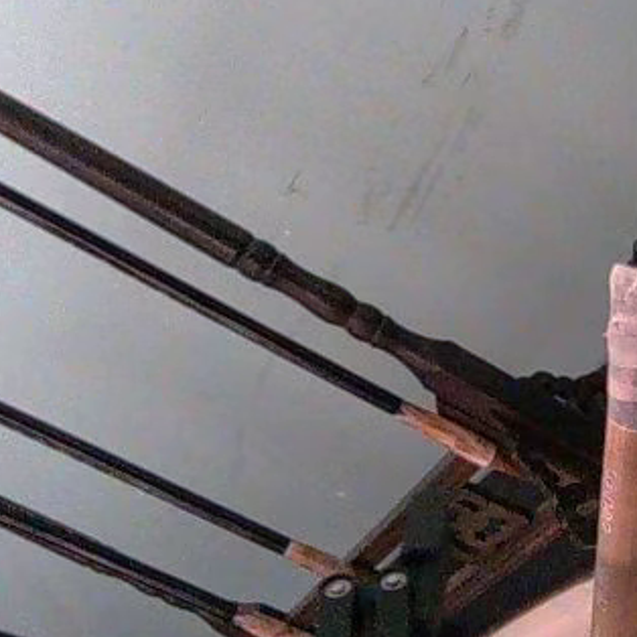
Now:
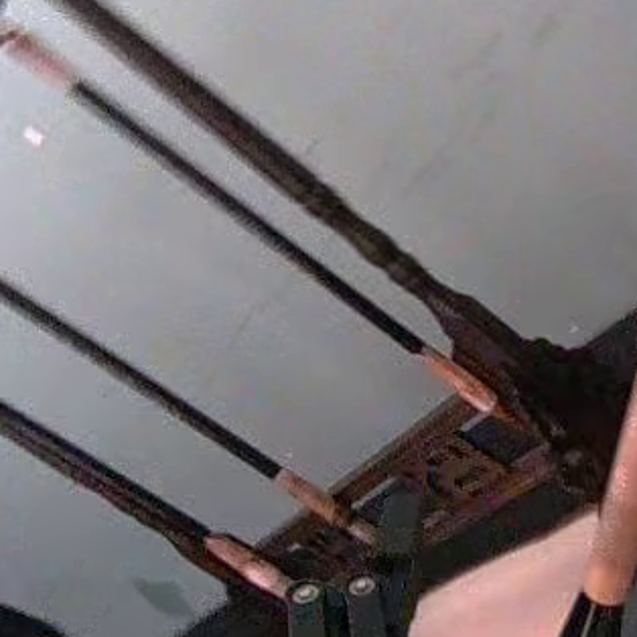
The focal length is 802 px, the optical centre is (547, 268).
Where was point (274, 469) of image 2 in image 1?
[283, 543]
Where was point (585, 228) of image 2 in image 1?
[595, 226]
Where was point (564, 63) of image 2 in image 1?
[540, 52]
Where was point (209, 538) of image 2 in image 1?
[238, 615]
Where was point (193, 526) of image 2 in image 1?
[221, 604]
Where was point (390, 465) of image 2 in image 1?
[403, 524]
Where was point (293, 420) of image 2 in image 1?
[333, 459]
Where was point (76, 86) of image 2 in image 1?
out of view
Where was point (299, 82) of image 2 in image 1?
[265, 115]
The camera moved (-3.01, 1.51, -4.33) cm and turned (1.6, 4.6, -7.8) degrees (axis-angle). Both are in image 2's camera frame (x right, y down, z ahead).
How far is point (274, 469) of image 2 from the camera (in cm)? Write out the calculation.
Same point in image 1: (283, 543)
Lens distortion: small
With the camera's turn undone = (283, 543) rotated by (-1.6, -4.6, 7.8) degrees = (168, 533)
Disparity in x = 168 - 274 = -106 px
Pixels from centre = 168 - 547 = -379 px
Depth = (focal length * move right - pixels from centre * move ahead) / disparity = (802 * (-3.01) - (-379) * (-4.33)) / (-106) = (-2414.02 - 1641.07) / (-106) = -4055.09 / (-106) = 38.3 cm
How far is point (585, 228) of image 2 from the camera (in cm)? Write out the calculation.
Same point in image 1: (595, 226)
Lens distortion: small
With the camera's turn undone = (595, 226) rotated by (-1.6, -4.6, 7.8) degrees = (534, 251)
Disparity in x = 534 - 585 = -51 px
Pixels from centre = 534 - 547 = -13 px
Depth = (focal length * move right - pixels from centre * move ahead) / disparity = (802 * (-3.01) - (-13) * (-4.33)) / (-51) = (-2414.02 - 56.29) / (-51) = -2470.31 / (-51) = 48.4 cm
